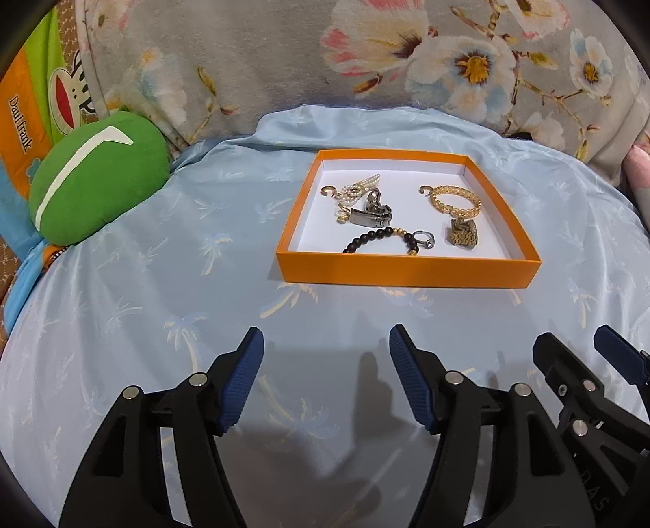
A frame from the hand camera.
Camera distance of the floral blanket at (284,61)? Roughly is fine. 32 centimeters
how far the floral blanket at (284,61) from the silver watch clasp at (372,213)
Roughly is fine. 33 centimeters
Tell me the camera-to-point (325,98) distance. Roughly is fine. 38 centimeters
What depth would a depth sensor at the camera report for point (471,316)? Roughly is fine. 15 centimeters
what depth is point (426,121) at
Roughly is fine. 33 centimeters
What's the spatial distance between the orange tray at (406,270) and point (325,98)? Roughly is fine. 37 centimeters
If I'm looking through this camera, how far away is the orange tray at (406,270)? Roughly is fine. 17 centimeters
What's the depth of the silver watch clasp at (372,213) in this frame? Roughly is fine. 23 centimeters
